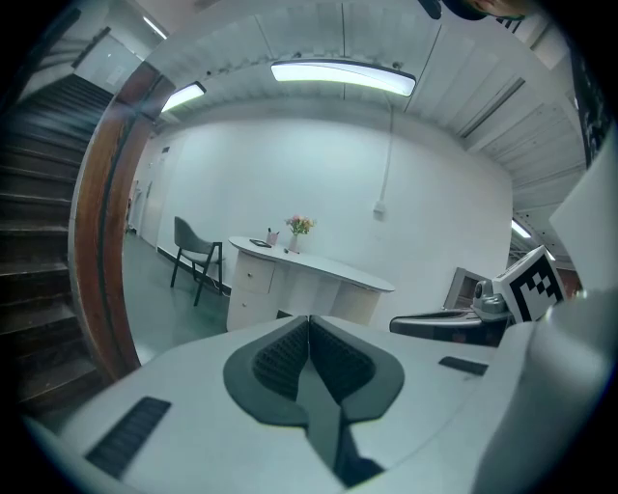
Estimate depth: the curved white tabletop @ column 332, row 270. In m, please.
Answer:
0.917 metres
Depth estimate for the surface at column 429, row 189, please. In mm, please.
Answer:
1187 millimetres
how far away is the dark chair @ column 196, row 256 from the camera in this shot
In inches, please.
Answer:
49.5 inches
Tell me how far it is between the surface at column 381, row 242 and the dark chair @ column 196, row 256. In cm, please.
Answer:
181.8 centimetres
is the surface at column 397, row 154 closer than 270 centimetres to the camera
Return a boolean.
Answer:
true
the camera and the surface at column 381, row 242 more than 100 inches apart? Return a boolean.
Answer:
false
